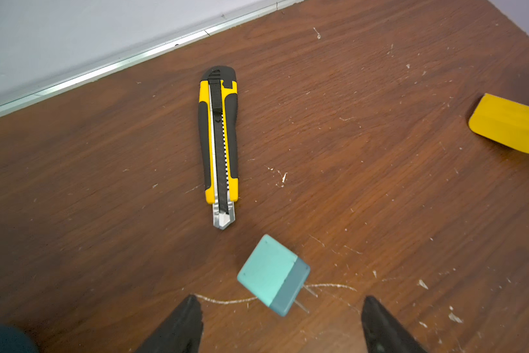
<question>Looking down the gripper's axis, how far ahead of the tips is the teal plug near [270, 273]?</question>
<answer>5.6 cm.</answer>
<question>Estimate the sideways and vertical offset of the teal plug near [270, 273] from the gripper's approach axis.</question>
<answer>Left 0.6 cm, down 5.1 cm.</answer>
